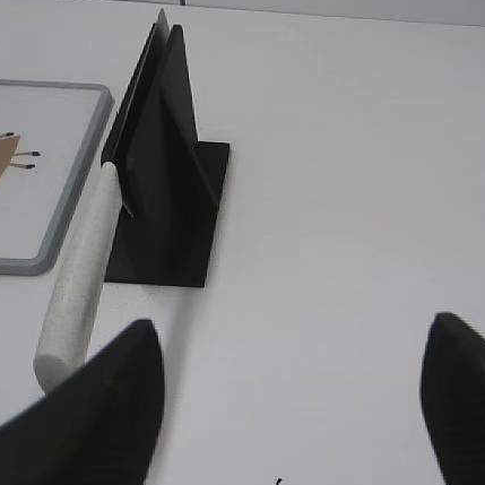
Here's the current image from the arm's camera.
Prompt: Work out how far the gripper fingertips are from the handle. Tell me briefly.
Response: I estimate 7.1 inches.

